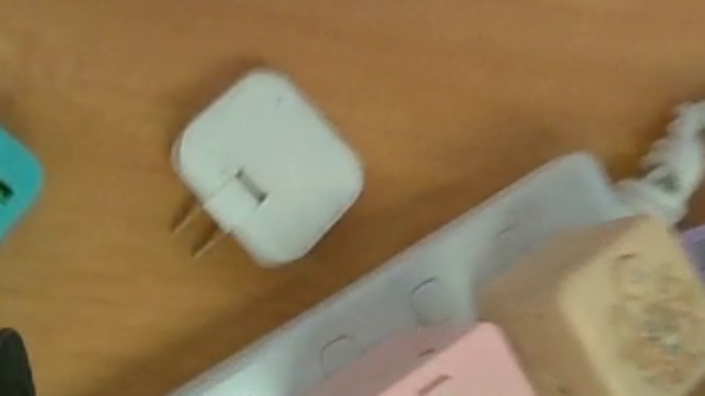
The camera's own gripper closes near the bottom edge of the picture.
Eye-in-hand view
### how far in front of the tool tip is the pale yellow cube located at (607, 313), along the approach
14.2cm

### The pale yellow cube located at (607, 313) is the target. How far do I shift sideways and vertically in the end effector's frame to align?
right by 7.8cm / down by 11.5cm

